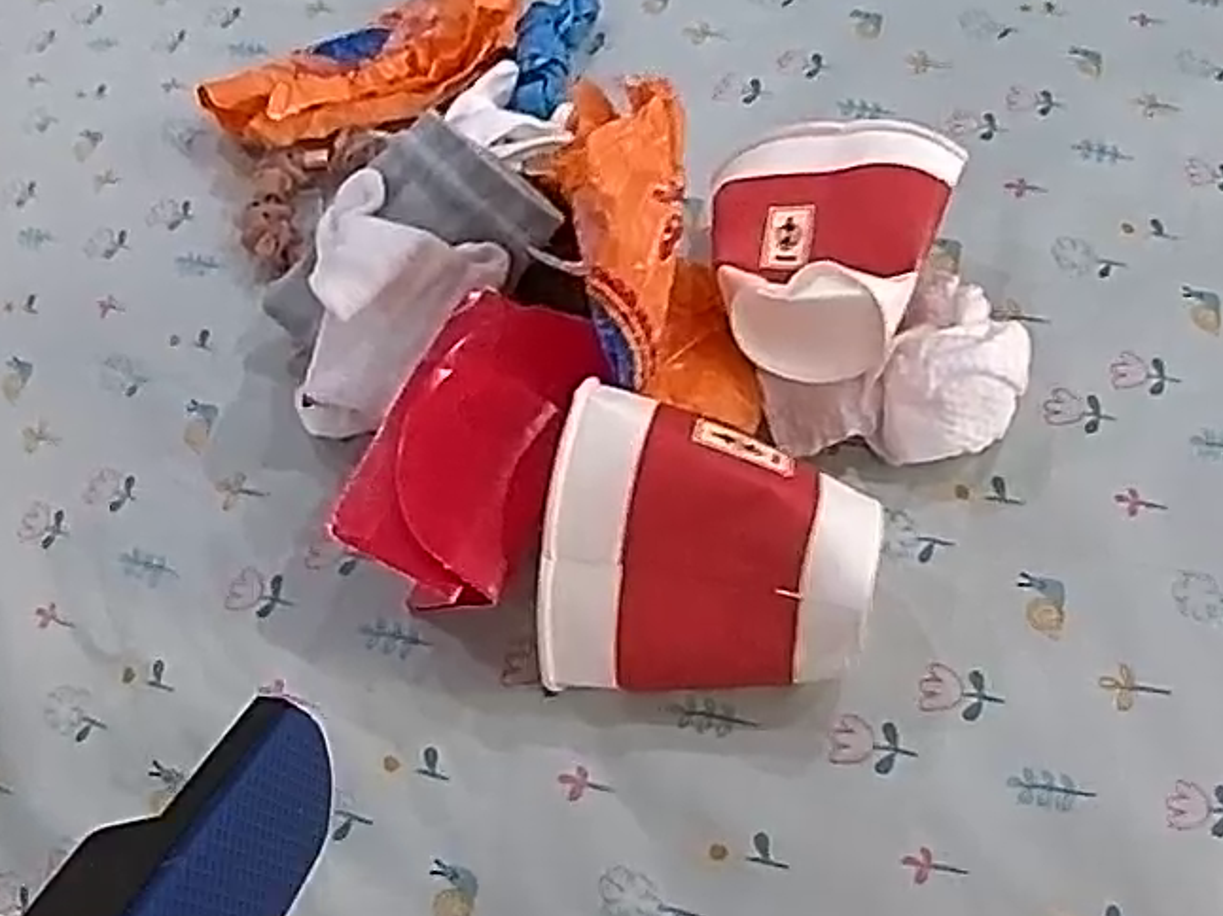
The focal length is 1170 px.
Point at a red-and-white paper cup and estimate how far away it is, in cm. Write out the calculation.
Location: (703, 559)
Edges: (544, 529), (873, 589)
Size in the image = √((873 − 544)² + (589 − 529)²) = 334 px
True size ≈ 8.7 cm
Depth = focal length × true size ÷ size in the image = 1170 × 8.7 ÷ 334 = 30.5 cm
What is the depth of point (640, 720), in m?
0.317
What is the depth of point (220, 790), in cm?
9.0
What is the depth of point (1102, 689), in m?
0.320
